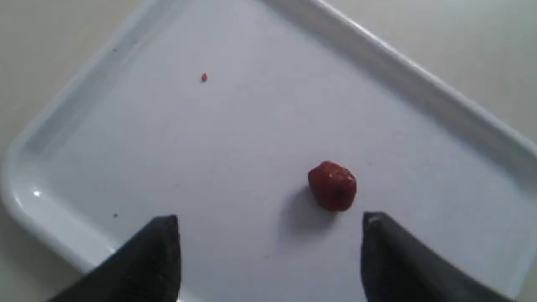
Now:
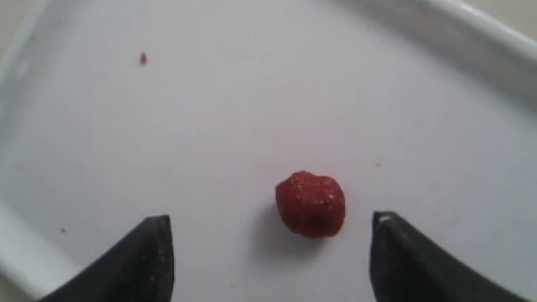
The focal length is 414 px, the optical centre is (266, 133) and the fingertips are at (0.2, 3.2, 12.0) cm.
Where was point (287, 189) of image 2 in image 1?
[317, 174]
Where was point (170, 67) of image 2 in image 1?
[224, 85]
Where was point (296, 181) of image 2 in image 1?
[324, 167]
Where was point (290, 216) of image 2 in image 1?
[319, 193]
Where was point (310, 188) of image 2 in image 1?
[334, 172]
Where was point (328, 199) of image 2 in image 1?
[347, 180]
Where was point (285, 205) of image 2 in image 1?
[316, 186]
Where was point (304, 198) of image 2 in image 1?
[330, 179]
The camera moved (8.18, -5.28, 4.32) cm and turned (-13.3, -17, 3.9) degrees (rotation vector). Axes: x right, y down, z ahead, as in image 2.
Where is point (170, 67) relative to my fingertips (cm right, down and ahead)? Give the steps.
In image 1: (224, 85)
Lens distortion: small
Corrected for the turn = (224, 85) rotated by (13.3, 17, -3.9) degrees = (343, -20)
Parallax in x = 343 − 170 = 173 px
Pixels from centre = 343 − 266 = 77 px
Depth = (focal length × move right − pixels from centre × move ahead) ÷ parallax = (414 × 8.18 − 77 × 4.32) ÷ 173 = (3386.52 − 332.64) ÷ 173 = 3053.88 ÷ 173 = 17.7 cm
Right of the camera = (x − centre x) × depth ÷ focal length = (170 − 266) × 17.7 ÷ 414 = -4.1 cm
Down from the camera = (y − centre y) × depth ÷ focal length = (67 − 133) × 17.7 ÷ 414 = -2.8 cm
From the fingertips = (right, down, depth) − fingertips = (-4.1, -2.8, 17.7) − (0.2, 3.2, 12.0) = (-4.3, -6.0, 5.7) cm
Between the fingers? no
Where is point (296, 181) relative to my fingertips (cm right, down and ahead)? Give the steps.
In image 1: (324, 167)
Lens distortion: small
Corrected for the turn = (324, 167) rotated by (13.3, 17, -3.9) degrees = (460, 59)
Parallax in x = 460 − 296 = 164 px
Pixels from centre = 460 − 266 = 194 px
Depth = (focal length × move right − pixels from centre × move ahead) ÷ parallax = (414 × 8.18 − 194 × 4.32) ÷ 164 = (3386.52 − 838.08) ÷ 164 = 2548.44 ÷ 164 = 15.5 cm
Right of the camera = (x − centre x) × depth ÷ focal length = (296 − 266) × 15.5 ÷ 414 = 1.1 cm
Down from the camera = (y − centre y) × depth ÷ focal length = (181 − 133) × 15.5 ÷ 414 = 1.8 cm
From the fingertips = (right, down, depth) − fingertips = (1.1, 1.8, 15.5) − (0.2, 3.2, 12.0) = (0.9, -1.4, 3.5) cm
Between the fingers? no
